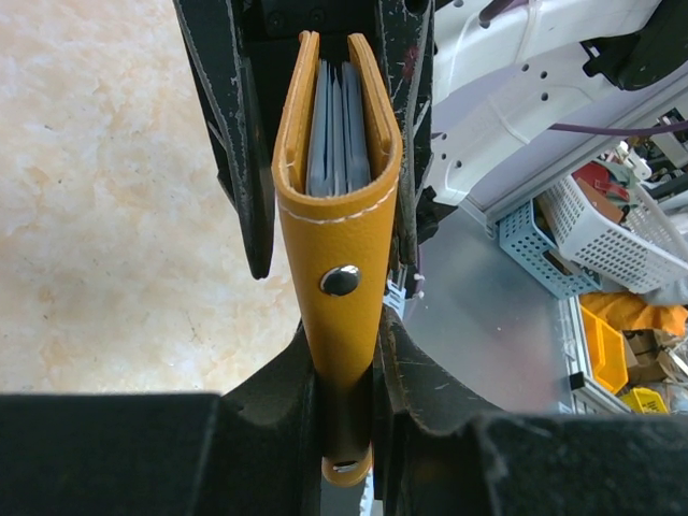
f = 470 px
### Which one is farther, camera-wise: point 294,358 or point 558,392? Tell me briefly.
Point 558,392 is farther.

### I'd like to know which is nearer the camera: point 366,310 or point 445,239. Tell me briefly.
The nearer one is point 366,310.

### i need the depth for point 458,43
Tell me briefly.
That's 29.6 cm.

### Tell me the distance between point 294,358 and point 350,148. Tell me briefly.
The distance is about 4.7 cm.

### Point 350,148 — depth? Tell me briefly.
8.7 cm or so.

### Let me know whether point 559,195 is farther from the camera than 40 cm. Yes or no?
yes

